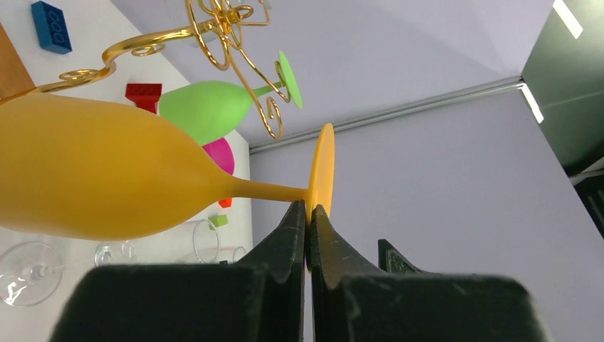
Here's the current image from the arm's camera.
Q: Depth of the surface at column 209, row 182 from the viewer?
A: Around 0.159 m.
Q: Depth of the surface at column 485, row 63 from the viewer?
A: Around 0.896 m.
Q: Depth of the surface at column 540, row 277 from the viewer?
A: Around 0.778 m.
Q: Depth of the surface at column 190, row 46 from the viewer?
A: Around 0.740 m.
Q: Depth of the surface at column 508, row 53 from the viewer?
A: Around 0.871 m.
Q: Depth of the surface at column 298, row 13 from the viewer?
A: Around 0.697 m.
